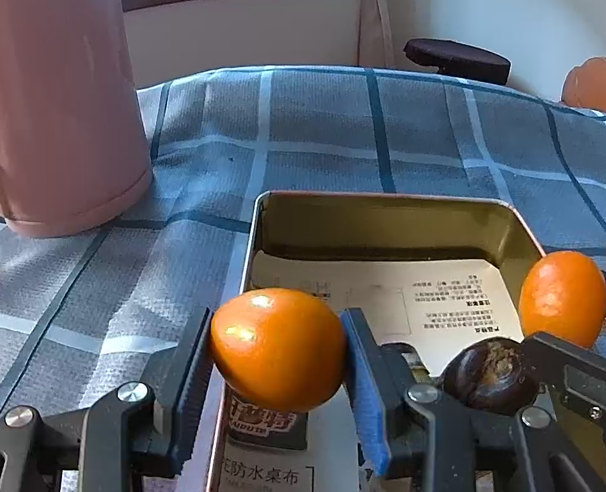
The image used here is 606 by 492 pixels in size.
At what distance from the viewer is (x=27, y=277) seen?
0.203m

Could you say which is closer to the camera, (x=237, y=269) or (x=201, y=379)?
(x=201, y=379)

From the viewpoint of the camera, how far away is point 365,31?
2162 millimetres

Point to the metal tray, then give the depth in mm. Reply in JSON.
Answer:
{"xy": [387, 219], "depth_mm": 218}

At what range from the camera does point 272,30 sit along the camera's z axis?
1.498 metres

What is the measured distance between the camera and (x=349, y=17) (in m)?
2.022

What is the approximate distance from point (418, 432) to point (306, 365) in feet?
0.108

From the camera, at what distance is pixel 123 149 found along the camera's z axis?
0.256m

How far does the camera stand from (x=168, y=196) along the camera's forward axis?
284mm

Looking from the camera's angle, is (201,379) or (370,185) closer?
(201,379)

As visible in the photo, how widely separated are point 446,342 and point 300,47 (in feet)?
6.039

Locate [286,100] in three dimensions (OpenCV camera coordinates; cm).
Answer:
(-1.4, -13.4, 34.1)

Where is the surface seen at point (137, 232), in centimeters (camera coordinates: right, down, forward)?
(-11.3, -0.8, 24.9)

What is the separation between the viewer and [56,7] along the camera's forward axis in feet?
0.549

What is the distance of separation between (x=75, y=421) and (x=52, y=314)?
14.4cm

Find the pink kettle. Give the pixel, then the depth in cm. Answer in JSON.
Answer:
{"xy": [30, 67], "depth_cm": 17.6}

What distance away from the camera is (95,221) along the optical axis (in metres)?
0.248

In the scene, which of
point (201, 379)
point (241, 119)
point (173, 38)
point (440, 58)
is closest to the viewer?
point (201, 379)

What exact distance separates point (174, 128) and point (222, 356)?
0.295 m
